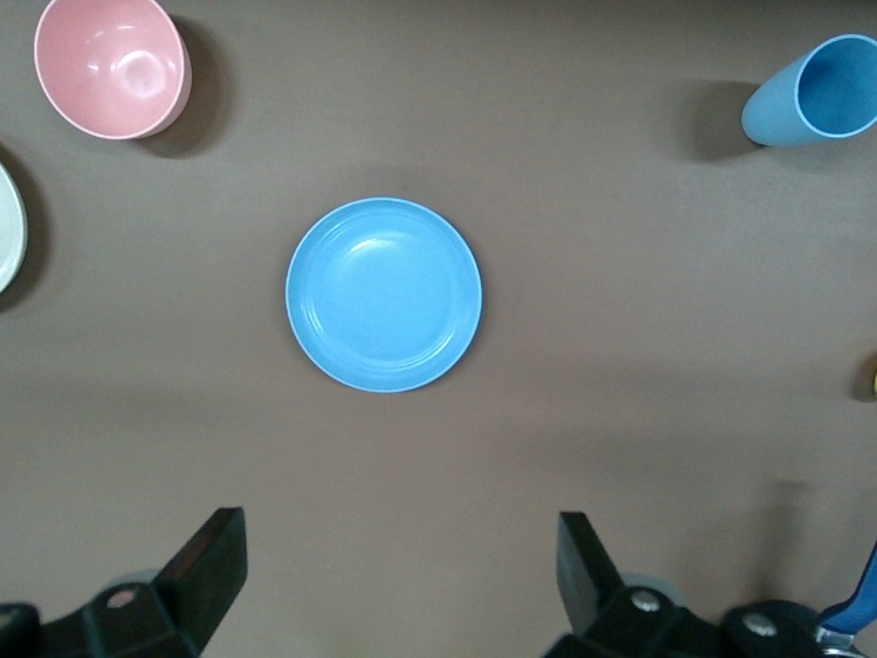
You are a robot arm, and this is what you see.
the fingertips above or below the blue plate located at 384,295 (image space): below
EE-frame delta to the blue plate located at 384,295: 46 mm to the left, 51 mm up and 400 mm forward
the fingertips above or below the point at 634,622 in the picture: above
